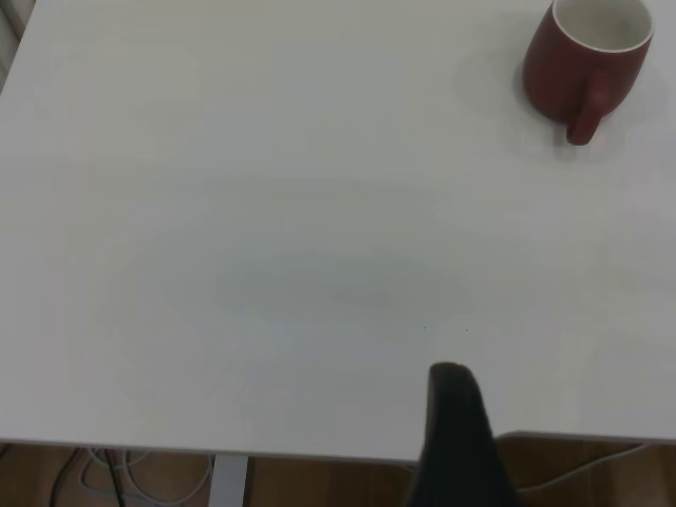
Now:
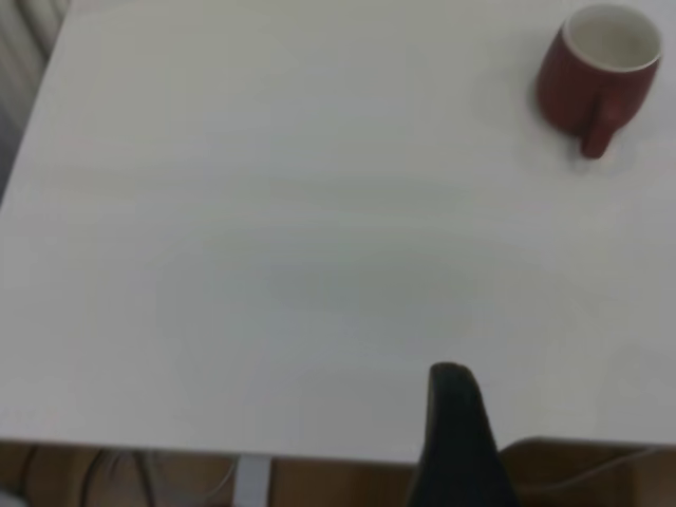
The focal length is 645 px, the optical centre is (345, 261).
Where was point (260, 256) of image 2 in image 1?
[235, 243]
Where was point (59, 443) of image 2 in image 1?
[17, 439]
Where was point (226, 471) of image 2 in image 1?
[202, 476]
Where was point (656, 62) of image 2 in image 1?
[647, 43]
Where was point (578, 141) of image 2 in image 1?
[565, 127]
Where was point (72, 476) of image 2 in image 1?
[41, 481]
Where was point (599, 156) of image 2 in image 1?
[586, 143]
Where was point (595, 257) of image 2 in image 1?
[583, 245]
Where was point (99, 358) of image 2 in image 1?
[61, 350]
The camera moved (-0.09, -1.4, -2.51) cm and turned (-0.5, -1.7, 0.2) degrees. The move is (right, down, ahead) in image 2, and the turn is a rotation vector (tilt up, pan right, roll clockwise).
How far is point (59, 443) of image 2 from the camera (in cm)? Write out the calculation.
Same point in image 1: (17, 439)
Lens distortion: small
Corrected for the turn = (17, 439) rotated by (0.5, 1.7, -0.2) degrees = (42, 432)
Parallax in x = 42 - 59 = -17 px
Pixels from centre = 42 - 345 = -303 px
Depth = (focal length * move right - pixels from centre * move ahead) / parallax = (645 * (-0.09) - (-303) * (-2.51)) / (-17) = (-58.05 - 760.53) / (-17) = -818.58 / (-17) = 48.2 cm
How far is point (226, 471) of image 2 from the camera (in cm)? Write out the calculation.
Same point in image 1: (202, 476)
Lens distortion: small
Corrected for the turn = (202, 476) rotated by (0.5, 1.7, -0.2) degrees = (223, 469)
Parallax in x = 223 - 226 = -3 px, too small to triangulate
Depth by eye ~ 136.6 cm
